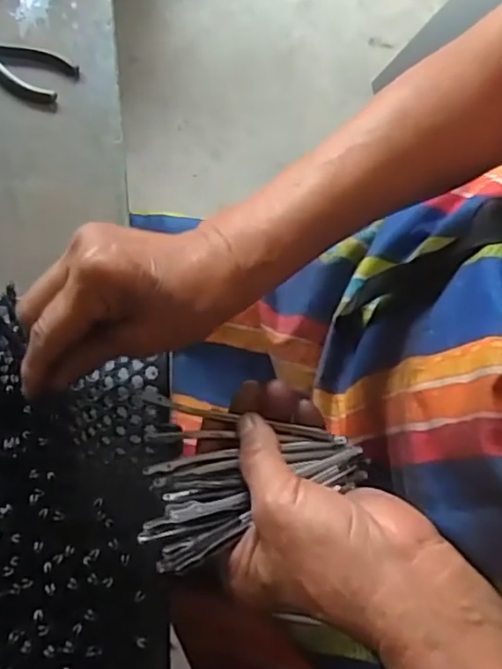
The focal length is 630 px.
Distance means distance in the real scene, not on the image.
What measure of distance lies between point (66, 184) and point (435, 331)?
1.095 feet

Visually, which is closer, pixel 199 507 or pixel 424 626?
pixel 424 626

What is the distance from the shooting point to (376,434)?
37.2cm

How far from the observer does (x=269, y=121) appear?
48.10 inches

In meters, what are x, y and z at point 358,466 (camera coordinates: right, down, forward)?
(0.054, 0.066, 0.342)

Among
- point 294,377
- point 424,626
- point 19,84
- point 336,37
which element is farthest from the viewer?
point 336,37

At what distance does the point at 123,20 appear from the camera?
3.971ft

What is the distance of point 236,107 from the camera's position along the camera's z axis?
4.002 feet

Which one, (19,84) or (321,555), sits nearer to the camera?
(321,555)

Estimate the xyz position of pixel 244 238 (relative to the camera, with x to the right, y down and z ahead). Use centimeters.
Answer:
(-0.4, -5.1, 32.6)

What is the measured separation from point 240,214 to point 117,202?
8.49 inches

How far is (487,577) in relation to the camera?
0.948 feet

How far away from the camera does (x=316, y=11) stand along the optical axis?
132.5cm

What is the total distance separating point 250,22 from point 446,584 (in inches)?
50.42

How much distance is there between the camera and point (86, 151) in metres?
0.526

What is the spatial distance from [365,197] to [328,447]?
134 mm

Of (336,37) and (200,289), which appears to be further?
(336,37)

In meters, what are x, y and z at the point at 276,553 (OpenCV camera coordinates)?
(0.010, 0.093, 0.289)

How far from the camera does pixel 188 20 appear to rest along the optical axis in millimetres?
1270

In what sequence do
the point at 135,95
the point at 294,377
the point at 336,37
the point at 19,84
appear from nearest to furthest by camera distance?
the point at 294,377
the point at 19,84
the point at 135,95
the point at 336,37

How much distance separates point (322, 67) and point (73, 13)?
0.816 meters

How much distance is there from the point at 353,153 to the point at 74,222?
273mm

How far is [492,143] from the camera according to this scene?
346mm
